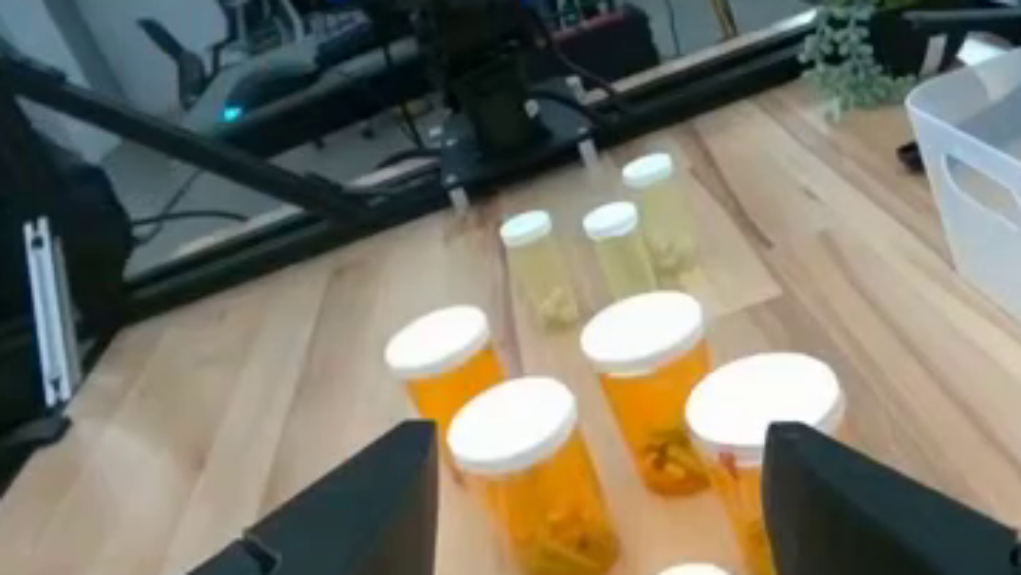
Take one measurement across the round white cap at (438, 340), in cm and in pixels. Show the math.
Actual span ≈ 4.5 cm
Endpoints: (388, 366), (485, 318)
Apparent span = √((485 − 388)² + (366 − 318)²) = 108 px
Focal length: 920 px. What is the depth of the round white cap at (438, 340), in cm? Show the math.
Distance from the camera = focal length × actual span / apparent span = 920 × 4.5 / 108 = 38.3 cm
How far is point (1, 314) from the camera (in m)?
0.783
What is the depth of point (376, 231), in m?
0.744
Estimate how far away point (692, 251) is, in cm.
50.6
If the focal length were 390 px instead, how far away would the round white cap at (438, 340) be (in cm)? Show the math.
Distance from the camera = focal length × actual span / apparent span = 390 × 4.5 / 108 = 16.2 cm
